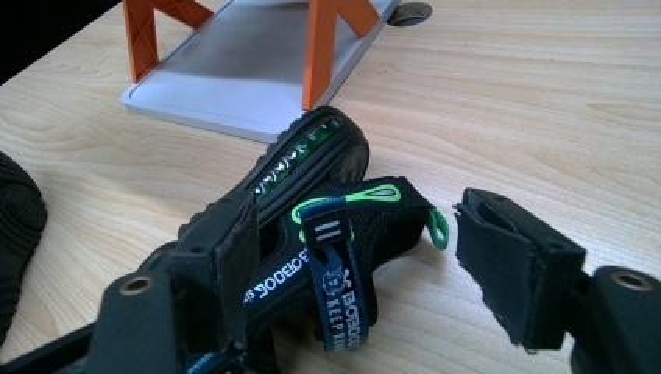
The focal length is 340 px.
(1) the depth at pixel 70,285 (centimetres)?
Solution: 24cm
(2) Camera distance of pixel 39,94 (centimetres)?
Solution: 46cm
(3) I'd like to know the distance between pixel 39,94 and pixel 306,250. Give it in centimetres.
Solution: 53cm
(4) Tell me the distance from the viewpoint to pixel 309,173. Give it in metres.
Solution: 0.16m
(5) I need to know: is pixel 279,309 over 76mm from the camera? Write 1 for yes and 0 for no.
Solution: 1
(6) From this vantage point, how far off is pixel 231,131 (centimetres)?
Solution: 30cm
